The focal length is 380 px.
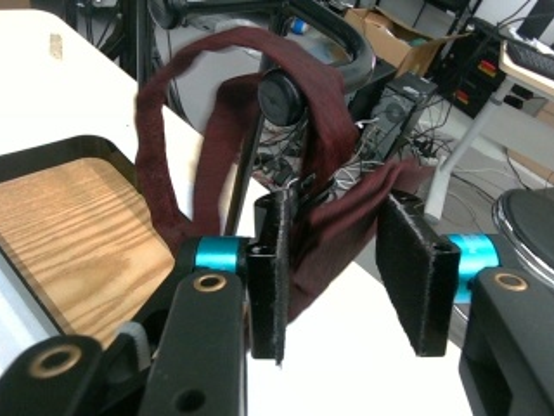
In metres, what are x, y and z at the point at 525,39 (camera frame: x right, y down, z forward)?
(0.855, -0.582, 1.243)

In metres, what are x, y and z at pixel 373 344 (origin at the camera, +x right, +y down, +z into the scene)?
(0.069, 0.097, 0.264)

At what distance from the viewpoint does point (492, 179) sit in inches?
78.03

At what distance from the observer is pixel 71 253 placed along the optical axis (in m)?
0.242

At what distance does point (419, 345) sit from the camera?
0.077m

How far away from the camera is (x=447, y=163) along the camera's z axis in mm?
1627

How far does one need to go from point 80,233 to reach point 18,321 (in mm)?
62

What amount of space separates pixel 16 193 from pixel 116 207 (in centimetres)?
6.4

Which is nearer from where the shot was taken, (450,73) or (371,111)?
(371,111)

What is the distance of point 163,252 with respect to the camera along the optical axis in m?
0.258

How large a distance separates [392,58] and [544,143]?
1.075 metres

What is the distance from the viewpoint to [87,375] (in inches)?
1.96

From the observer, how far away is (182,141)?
0.382 meters

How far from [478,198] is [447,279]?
196.6 cm

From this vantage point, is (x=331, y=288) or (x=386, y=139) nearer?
(x=331, y=288)

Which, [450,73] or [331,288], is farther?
[450,73]

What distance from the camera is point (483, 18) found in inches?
96.44
